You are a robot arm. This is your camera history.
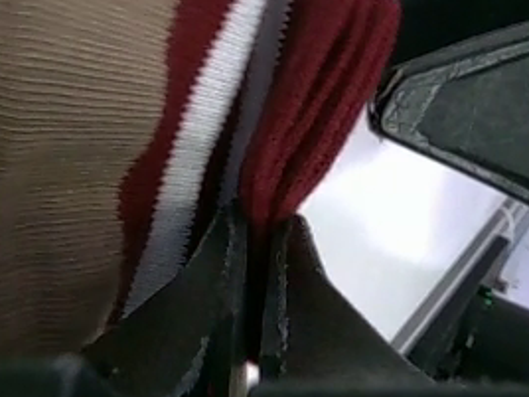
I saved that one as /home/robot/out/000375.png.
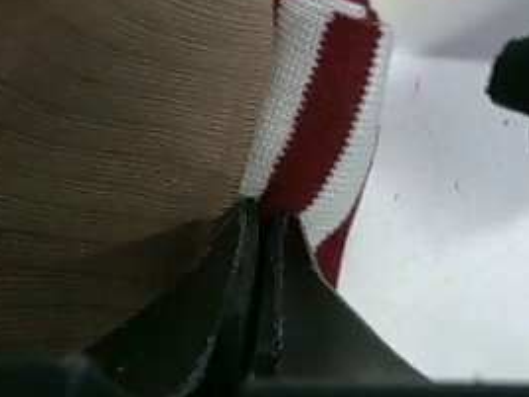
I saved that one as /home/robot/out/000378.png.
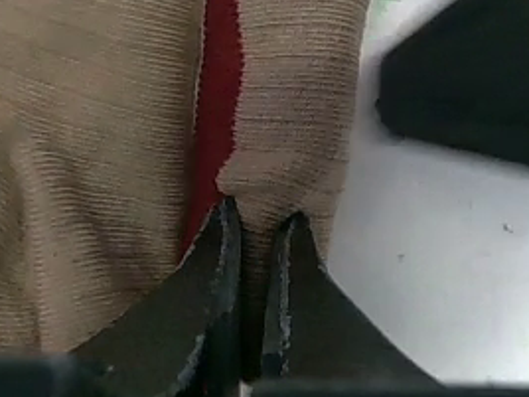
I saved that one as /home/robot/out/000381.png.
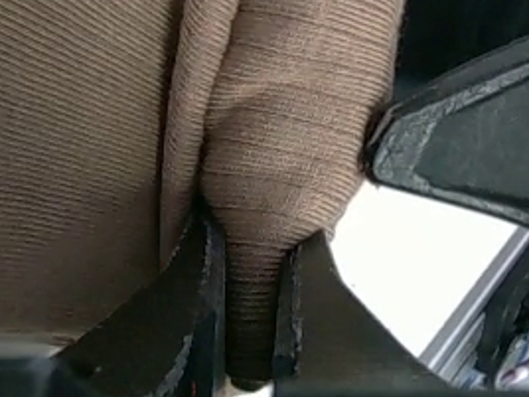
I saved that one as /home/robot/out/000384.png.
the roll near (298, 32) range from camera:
12.6 cm
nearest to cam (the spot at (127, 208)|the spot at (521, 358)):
the spot at (127, 208)
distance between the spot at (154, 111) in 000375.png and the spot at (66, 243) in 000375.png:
2.4 cm
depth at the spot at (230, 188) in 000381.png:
14.0 cm
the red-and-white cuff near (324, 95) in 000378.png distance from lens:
14.9 cm
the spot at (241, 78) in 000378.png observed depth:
14.5 cm
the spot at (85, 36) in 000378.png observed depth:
12.6 cm
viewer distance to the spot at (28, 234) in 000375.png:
10.8 cm
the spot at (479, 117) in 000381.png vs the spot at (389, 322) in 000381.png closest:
the spot at (479, 117) in 000381.png
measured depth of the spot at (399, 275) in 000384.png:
29.0 cm
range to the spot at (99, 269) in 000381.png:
14.9 cm
